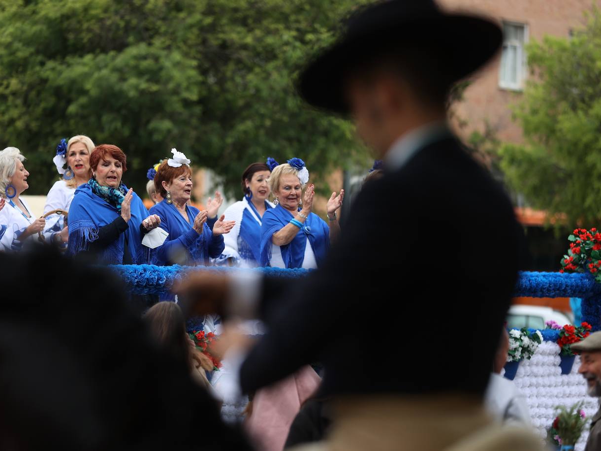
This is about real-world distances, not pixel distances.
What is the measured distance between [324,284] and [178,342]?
551 cm

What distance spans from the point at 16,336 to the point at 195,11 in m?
38.5

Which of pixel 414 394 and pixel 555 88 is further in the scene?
pixel 555 88

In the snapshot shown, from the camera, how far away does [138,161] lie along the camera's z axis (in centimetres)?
3892

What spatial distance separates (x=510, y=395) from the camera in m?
7.97

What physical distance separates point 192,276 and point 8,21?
119 feet

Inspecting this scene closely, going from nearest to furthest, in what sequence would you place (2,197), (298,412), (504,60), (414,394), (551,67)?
(414,394)
(298,412)
(2,197)
(551,67)
(504,60)

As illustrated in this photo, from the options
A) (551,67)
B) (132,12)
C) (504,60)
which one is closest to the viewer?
(132,12)

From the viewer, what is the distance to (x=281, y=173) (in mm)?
17062

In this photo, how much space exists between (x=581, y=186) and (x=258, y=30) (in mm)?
11113

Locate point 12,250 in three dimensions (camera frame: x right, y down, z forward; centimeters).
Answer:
(-51, 4, 351)

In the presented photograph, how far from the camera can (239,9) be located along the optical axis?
139ft

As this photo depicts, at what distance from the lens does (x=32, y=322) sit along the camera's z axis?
312 cm

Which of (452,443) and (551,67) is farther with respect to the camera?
(551,67)

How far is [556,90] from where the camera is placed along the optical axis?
1991 inches

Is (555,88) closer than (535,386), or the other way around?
(535,386)

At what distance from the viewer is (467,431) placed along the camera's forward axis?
12.5 ft

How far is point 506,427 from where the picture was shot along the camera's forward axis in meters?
3.89

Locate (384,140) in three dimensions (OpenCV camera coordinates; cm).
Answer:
(18, -18, 421)

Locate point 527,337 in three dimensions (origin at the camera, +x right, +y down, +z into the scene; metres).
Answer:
(1.86, 0.92, 16.34)

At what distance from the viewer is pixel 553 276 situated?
17.1 metres

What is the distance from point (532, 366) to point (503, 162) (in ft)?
116

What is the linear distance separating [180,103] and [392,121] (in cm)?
3466
